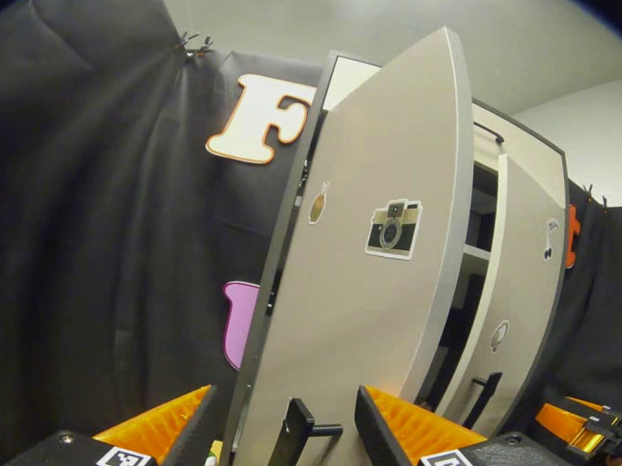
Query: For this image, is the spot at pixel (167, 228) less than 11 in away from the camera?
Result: nope
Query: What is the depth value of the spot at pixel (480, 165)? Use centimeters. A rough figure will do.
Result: 41 cm
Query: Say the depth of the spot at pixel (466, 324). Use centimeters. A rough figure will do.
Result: 63 cm
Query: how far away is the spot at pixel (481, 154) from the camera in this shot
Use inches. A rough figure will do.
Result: 16 in
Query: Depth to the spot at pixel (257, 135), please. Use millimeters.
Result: 679 mm
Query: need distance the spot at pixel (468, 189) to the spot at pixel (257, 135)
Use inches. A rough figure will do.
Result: 25 in
